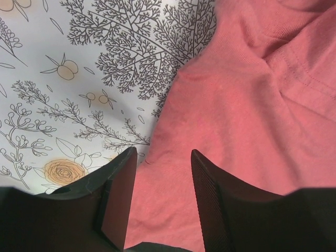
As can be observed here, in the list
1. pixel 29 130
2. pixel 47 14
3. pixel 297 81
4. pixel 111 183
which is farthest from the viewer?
pixel 29 130

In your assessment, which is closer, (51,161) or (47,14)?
(47,14)

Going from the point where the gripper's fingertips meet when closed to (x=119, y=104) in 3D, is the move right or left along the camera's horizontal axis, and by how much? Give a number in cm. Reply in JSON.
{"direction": "left", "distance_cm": 3.2}

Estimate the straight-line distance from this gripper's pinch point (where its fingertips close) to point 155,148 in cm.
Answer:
3.3

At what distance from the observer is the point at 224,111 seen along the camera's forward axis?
163 mm

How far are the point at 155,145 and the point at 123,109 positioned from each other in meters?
0.044

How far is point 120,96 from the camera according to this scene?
0.152m

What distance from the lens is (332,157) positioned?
20.8 cm

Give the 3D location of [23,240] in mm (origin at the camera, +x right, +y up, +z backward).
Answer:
(-26, -21, -38)

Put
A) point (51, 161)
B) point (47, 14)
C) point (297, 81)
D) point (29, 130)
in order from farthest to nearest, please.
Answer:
point (51, 161)
point (29, 130)
point (297, 81)
point (47, 14)

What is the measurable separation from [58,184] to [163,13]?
184mm

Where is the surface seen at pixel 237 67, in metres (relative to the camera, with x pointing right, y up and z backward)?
(0.047, 0.040, -0.133)

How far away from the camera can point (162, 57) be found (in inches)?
5.37

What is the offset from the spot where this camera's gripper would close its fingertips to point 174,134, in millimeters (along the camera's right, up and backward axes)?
(10, 13, -23)

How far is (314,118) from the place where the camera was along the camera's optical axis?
6.88 inches

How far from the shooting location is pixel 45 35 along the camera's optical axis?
0.123 m

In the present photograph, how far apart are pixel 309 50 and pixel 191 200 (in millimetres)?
182

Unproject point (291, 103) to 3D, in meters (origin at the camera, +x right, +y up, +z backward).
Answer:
(0.101, 0.020, -0.161)

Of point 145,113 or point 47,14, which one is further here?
point 145,113

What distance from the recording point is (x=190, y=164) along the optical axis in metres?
0.198

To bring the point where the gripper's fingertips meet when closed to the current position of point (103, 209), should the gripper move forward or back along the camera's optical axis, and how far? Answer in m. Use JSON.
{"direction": "back", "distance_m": 0.075}

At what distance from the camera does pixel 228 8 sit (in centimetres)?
10.3

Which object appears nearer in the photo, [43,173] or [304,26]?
[304,26]

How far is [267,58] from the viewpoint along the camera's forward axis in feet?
0.436

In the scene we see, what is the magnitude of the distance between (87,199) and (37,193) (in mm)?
198

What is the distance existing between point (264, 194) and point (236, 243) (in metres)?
0.019

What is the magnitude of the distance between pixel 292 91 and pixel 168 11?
0.103 metres
